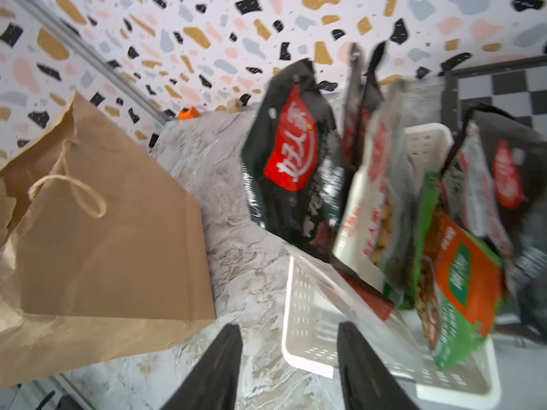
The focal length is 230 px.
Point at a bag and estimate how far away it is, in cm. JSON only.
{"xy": [93, 288], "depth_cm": 25.7}
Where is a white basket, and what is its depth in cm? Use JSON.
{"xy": [466, 386], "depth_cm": 21.4}
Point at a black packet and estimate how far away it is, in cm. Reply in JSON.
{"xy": [293, 173], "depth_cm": 21.8}
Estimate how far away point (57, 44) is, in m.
0.60
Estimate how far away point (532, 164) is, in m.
0.13
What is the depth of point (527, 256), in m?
0.12
